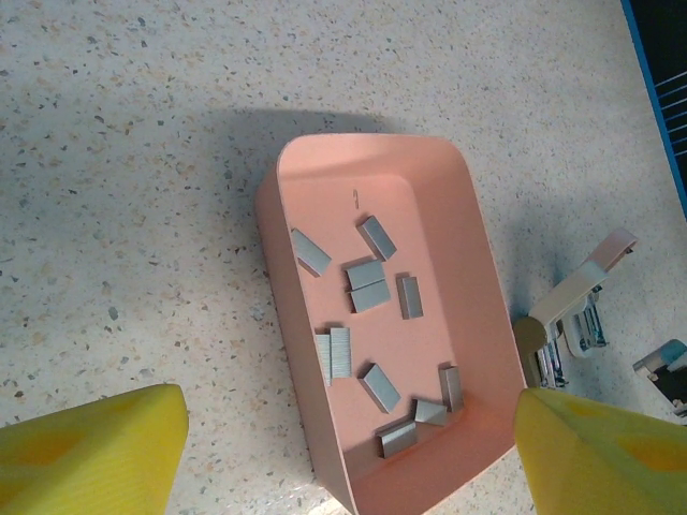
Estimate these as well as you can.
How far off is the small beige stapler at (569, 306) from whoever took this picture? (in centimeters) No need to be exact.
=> 28 centimeters
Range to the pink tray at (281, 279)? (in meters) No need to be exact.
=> 0.20 meters
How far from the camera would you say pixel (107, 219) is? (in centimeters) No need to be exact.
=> 18 centimeters
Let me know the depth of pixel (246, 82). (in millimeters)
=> 229 millimeters
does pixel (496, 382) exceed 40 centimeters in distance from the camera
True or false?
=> false
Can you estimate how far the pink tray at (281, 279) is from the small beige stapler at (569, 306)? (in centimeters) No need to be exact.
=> 20 centimeters
